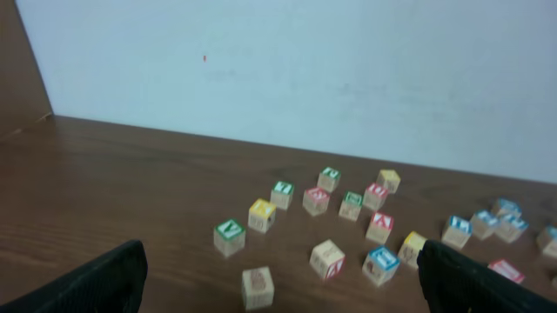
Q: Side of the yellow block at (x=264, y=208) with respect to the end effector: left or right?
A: left
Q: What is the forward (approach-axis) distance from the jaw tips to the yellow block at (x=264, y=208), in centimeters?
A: 26.2
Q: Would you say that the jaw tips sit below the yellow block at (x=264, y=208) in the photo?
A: yes
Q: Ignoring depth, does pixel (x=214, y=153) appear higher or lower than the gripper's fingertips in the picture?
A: higher
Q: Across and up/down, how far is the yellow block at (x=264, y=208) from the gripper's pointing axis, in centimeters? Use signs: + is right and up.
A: -2.3, -17.3
